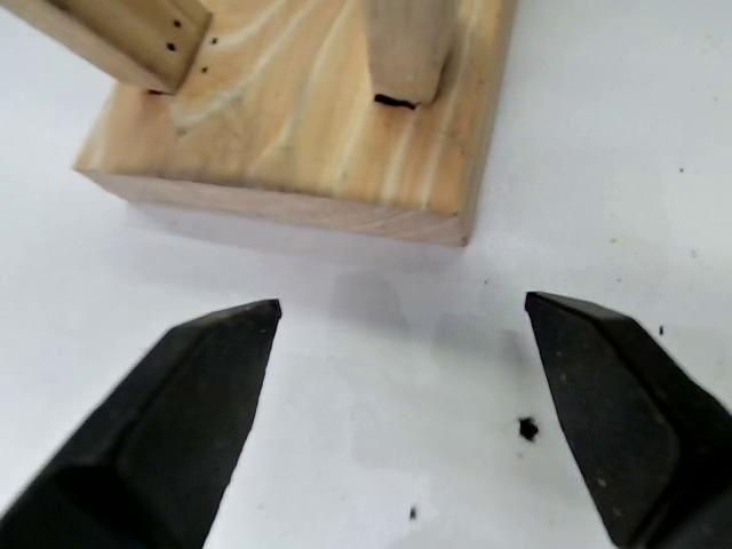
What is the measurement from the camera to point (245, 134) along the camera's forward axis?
0.126 metres

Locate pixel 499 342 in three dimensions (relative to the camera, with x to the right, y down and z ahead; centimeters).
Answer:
(4.0, 1.6, 11.5)

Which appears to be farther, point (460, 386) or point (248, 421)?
point (460, 386)

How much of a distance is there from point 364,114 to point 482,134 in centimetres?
4.0

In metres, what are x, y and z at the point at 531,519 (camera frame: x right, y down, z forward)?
(0.044, 0.065, 0.100)

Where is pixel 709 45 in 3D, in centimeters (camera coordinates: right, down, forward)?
(12.8, -9.6, 12.8)

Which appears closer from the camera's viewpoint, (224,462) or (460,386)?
(224,462)

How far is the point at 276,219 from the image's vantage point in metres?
0.141

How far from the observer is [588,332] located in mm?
70

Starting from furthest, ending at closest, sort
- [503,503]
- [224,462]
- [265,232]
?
[265,232], [503,503], [224,462]

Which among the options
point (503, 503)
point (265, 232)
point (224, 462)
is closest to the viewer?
point (224, 462)

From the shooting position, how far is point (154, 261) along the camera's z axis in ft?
0.479

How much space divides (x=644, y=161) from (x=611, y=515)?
114 mm

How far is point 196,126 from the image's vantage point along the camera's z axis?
0.132 meters

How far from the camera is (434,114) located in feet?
0.364

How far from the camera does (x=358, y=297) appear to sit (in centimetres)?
12.8

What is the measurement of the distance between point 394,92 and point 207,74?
8.2 centimetres

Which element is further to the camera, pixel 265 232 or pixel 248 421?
pixel 265 232

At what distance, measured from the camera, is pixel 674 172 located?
0.117m

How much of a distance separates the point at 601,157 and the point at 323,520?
0.155 m

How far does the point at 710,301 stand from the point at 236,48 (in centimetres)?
19.1

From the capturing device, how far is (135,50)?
0.400 ft

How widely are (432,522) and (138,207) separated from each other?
17.4 centimetres
